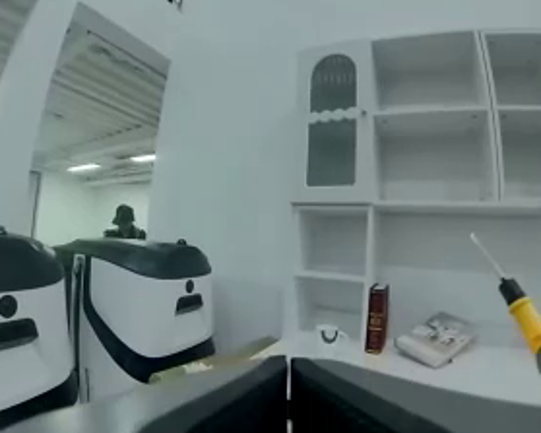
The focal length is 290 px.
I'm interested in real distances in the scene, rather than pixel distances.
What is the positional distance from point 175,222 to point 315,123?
43.50 inches

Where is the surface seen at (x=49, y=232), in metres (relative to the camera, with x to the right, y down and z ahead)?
(-4.373, 0.317, 5.084)

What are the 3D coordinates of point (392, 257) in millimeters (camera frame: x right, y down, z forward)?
(494, 167, 1123)

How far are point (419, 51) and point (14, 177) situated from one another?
190.3cm

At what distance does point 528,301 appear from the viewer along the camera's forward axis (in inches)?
6.21

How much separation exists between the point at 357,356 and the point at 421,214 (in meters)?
0.600

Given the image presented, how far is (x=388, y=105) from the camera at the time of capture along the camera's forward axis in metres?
1.172

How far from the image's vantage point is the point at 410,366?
0.803 m

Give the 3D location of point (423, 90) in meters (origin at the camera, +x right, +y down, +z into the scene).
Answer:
(0.653, -0.544, 1.103)

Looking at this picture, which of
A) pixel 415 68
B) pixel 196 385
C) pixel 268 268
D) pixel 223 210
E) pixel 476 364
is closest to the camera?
pixel 196 385

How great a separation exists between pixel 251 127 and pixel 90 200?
17.156 ft

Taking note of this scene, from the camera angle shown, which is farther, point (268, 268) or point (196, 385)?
point (268, 268)

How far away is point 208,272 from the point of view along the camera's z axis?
1.310 meters

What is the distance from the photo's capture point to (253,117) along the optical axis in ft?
5.106

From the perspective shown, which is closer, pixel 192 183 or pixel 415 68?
pixel 415 68

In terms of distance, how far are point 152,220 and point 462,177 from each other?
1791 mm

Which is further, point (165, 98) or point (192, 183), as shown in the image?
point (165, 98)

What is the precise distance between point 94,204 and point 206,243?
16.110 feet

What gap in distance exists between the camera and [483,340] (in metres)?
0.906

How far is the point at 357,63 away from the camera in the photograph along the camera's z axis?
39.91 inches

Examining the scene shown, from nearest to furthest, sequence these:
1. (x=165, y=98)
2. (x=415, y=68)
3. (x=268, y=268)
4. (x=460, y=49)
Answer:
(x=460, y=49) < (x=415, y=68) < (x=268, y=268) < (x=165, y=98)

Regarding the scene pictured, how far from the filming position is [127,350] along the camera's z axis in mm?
945

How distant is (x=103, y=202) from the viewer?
529.8 cm
